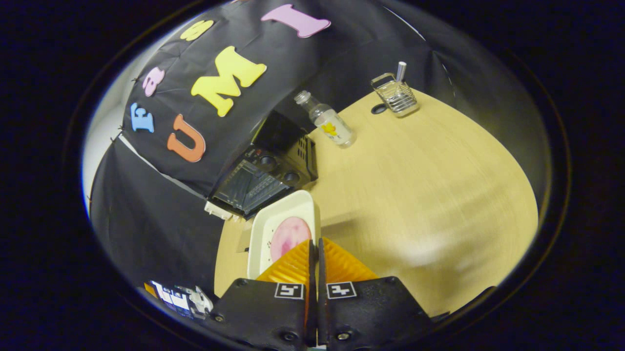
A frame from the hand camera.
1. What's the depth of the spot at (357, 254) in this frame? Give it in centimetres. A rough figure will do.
22
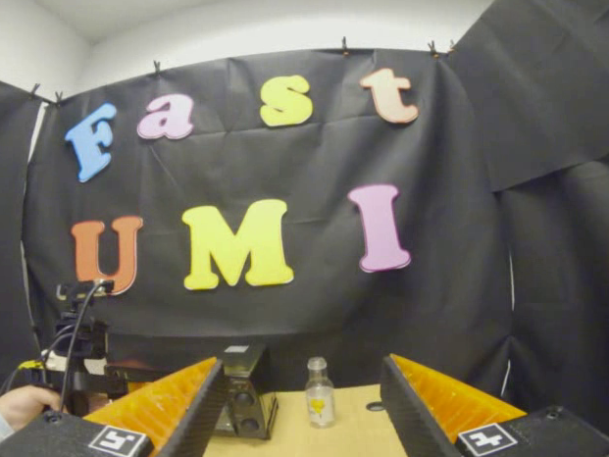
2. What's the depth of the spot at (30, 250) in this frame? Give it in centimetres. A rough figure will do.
99
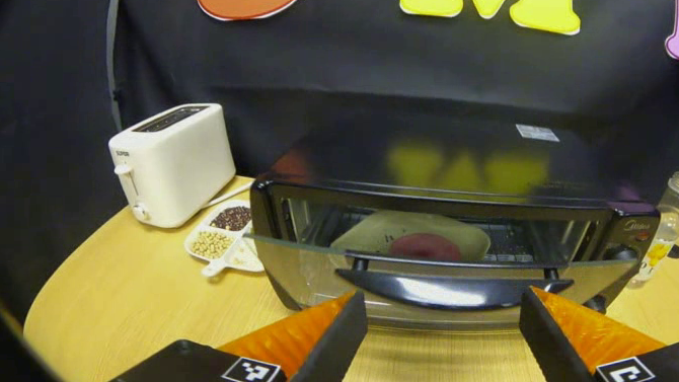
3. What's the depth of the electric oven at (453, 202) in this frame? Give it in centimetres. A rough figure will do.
19
